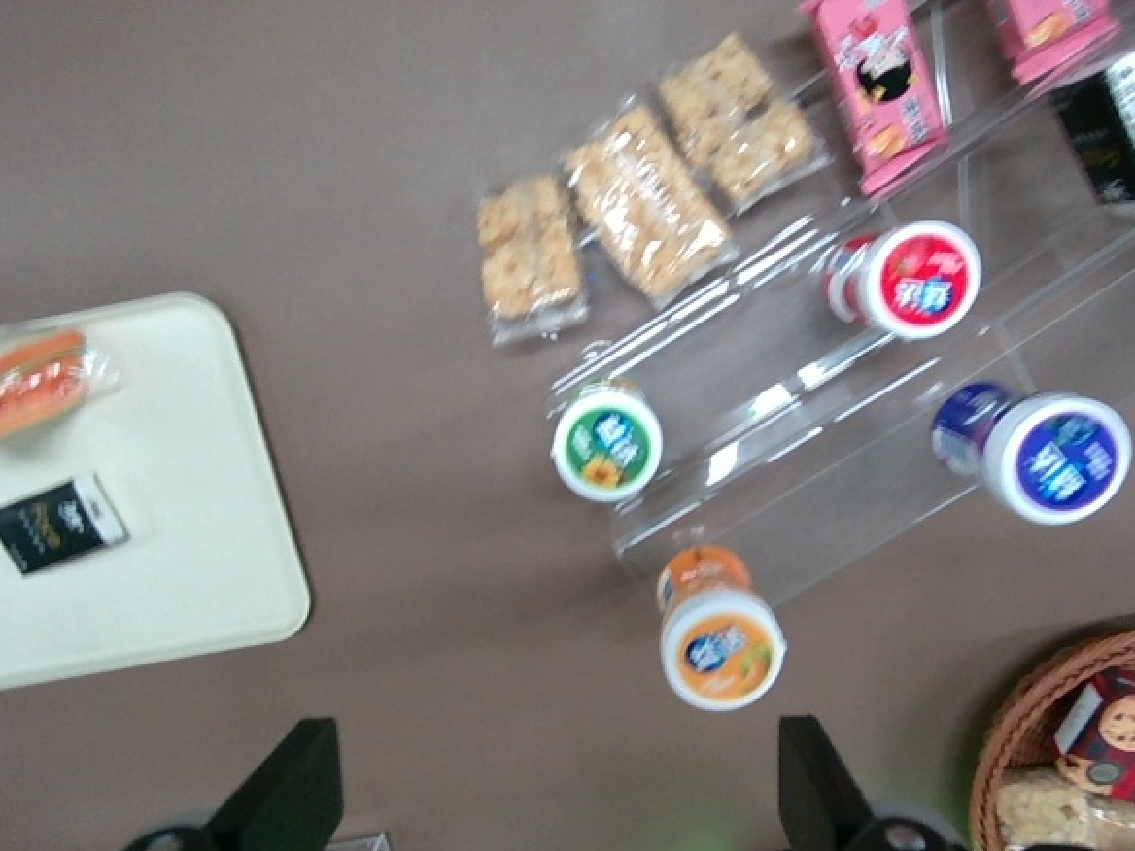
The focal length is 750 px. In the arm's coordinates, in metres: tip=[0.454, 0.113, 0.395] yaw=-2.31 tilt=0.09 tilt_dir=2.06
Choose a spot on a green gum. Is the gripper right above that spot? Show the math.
Green gum: pixel (609, 445)
Where the gripper would land: (609, 476)
Error right in the picture: about 0.000 m
Error up in the picture: about 0.016 m
Picture right, in the arm's axes = (cos(yaw), sin(yaw)) = (cos(-2.31), sin(-2.31)) = (-0.674, -0.739)
Picture up, in the arm's axes = (-sin(yaw), cos(yaw)) = (0.739, -0.674)
Move = error right * picture right + error up * picture up = 0.000 * (-0.674, -0.739) + 0.016 * (0.739, -0.674) = (0.012, -0.011) m
Goal = tip + move = (0.454, 0.113) + (0.012, -0.011) = (0.466, 0.102) m
Length of the move = sqrt(0.012^2 + (-0.011)^2) = 0.016 m
Lined up (within 0.02 m)? 0.016 < 0.02, so yes
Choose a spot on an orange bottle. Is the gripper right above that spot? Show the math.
Orange bottle: pixel (718, 642)
Where the gripper would land: (609, 476)
Error right in the picture: about 0.051 m
Error up in the picture: about -0.065 m
Picture right, in the arm's axes = (cos(yaw), sin(yaw)) = (cos(-2.31), sin(-2.31)) = (-0.674, -0.739)
Picture up, in the arm's axes = (-sin(yaw), cos(yaw)) = (0.739, -0.674)
Move = error right * picture right + error up * picture up = 0.051 * (-0.674, -0.739) + (-0.065) * (0.739, -0.674) = (-0.082, 0.006) m
Goal = tip + move = (0.454, 0.113) + (-0.082, 0.006) = (0.372, 0.119) m
Length of the move = sqrt((-0.082)^2 + 0.006^2) = 0.082 m
Lined up (within 0.02 m)? 0.082 >= 0.02, so no
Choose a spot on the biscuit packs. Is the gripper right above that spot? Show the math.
Biscuit packs: pixel (644, 185)
Where the gripper would land: (609, 476)
Error right in the picture: about 0.021 m
Error up in the picture: about 0.161 m
Picture right, in the arm's axes = (cos(yaw), sin(yaw)) = (cos(-2.31), sin(-2.31)) = (-0.674, -0.739)
Picture up, in the arm's axes = (-sin(yaw), cos(yaw)) = (0.739, -0.674)
Move = error right * picture right + error up * picture up = 0.021 * (-0.674, -0.739) + 0.161 * (0.739, -0.674) = (0.105, -0.124) m
Goal = tip + move = (0.454, 0.113) + (0.105, -0.124) = (0.559, -0.011) m
Length of the move = sqrt(0.105^2 + (-0.124)^2) = 0.162 m
Lined up (within 0.02 m)? 0.162 >= 0.02, so no
